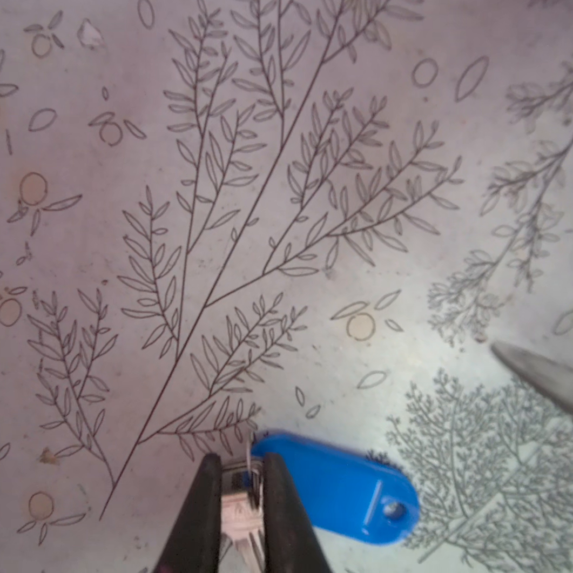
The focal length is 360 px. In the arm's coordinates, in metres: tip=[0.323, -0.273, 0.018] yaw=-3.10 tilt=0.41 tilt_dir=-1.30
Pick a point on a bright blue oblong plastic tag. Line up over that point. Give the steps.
Bright blue oblong plastic tag: pixel (358, 497)
Spot straight below the gripper: (244, 454)
Offset right in the image ≈ 0.032 m
Offset up in the image ≈ -0.009 m
Image right, in the arm's axes = (cos(yaw), sin(yaw)) = (cos(-3.10), sin(-3.10)) = (-0.999, -0.042)
Image up, in the arm's axes = (-sin(yaw), cos(yaw)) = (0.042, -0.999)
Move = offset right × image right + offset up × image up = 0.032 × (-0.999, -0.042) + (-0.009) × (0.042, -0.999) = (-0.032, 0.008) m
Goal = tip + move = (0.323, -0.273) + (-0.032, 0.008) = (0.291, -0.265) m
Distance to move = √((-0.032)² + 0.008²) = 0.033 m
Lined up to begin with (within 0.02 m)? 0.033 ≥ 0.02, so no
